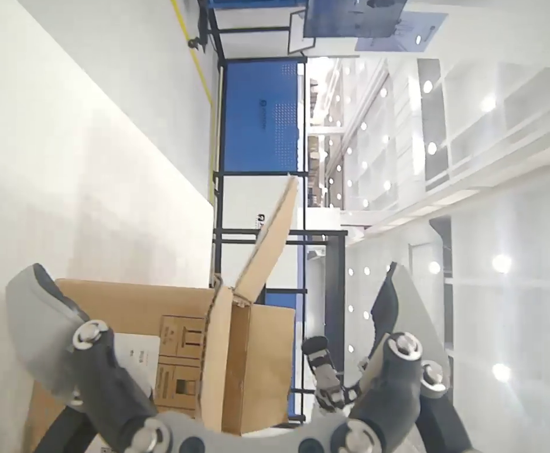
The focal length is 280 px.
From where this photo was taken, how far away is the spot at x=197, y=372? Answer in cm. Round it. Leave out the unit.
18
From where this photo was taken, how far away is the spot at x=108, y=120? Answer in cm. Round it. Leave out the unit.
30
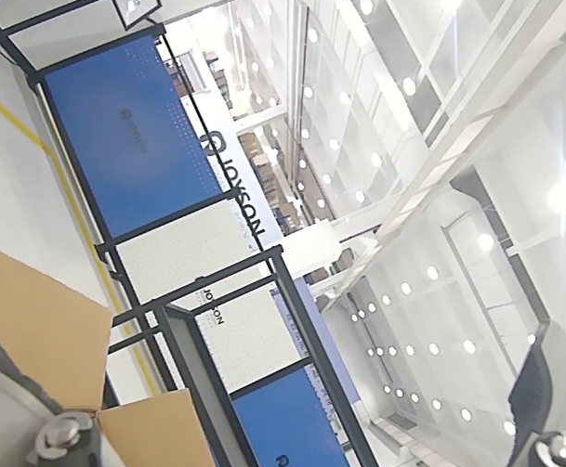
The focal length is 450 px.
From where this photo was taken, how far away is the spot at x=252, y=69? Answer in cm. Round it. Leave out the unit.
589
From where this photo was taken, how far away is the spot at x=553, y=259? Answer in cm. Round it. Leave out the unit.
478
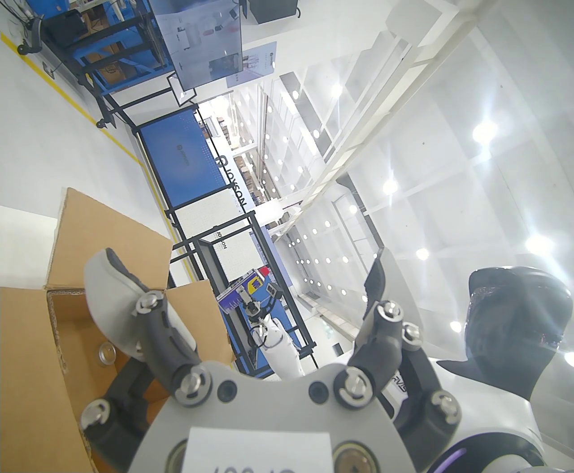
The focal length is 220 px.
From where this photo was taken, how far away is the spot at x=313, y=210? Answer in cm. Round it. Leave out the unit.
651
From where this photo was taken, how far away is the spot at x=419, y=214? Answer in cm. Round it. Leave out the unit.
441
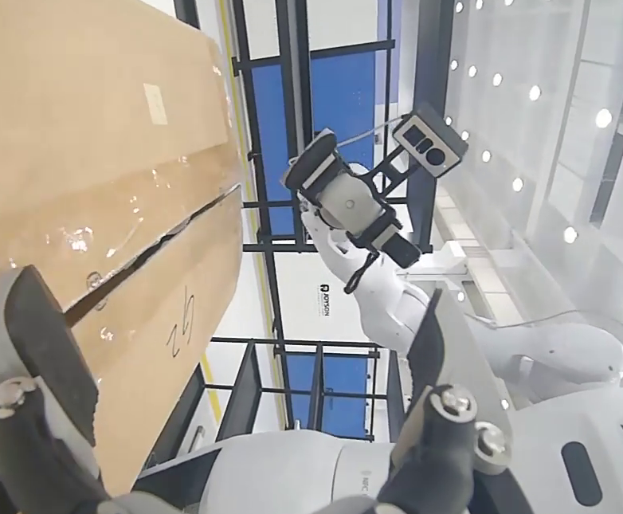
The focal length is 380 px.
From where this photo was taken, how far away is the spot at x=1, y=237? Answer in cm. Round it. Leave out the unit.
9
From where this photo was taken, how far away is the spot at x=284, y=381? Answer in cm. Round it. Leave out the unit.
382
